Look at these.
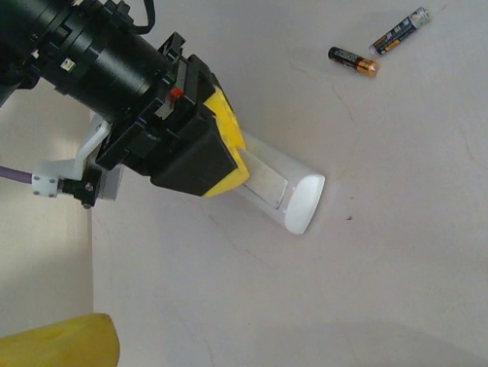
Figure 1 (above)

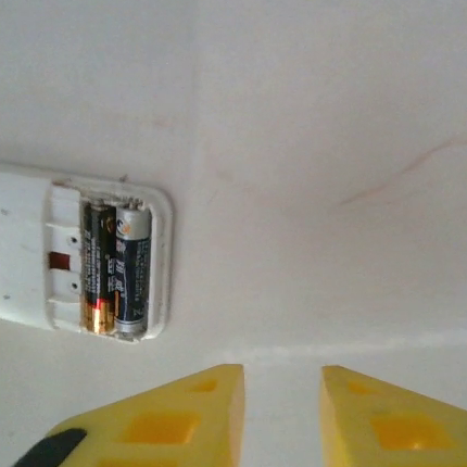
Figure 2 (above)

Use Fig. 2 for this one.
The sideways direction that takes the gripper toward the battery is left.
